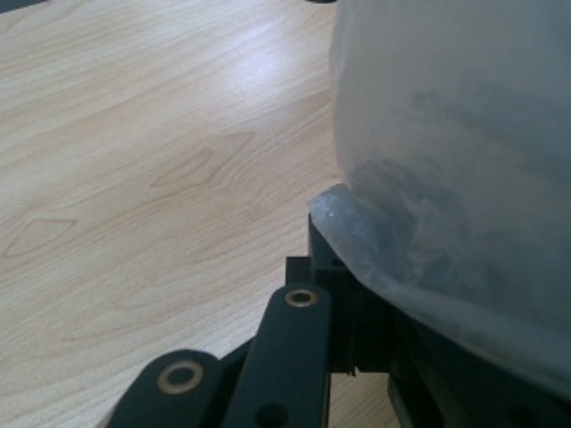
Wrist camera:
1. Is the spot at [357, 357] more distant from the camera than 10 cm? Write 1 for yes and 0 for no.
0
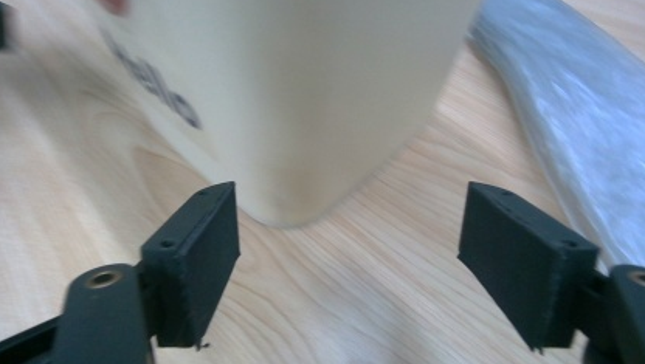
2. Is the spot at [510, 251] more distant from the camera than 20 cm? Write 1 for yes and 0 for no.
0
